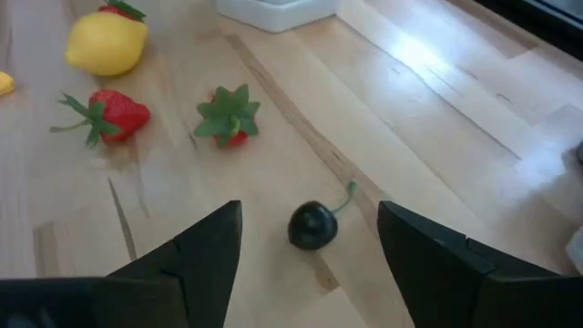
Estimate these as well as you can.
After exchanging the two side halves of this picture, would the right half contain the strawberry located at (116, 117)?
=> yes
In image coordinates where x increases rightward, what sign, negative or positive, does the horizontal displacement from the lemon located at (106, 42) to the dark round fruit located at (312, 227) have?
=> positive
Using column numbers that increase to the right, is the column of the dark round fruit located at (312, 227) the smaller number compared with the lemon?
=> no
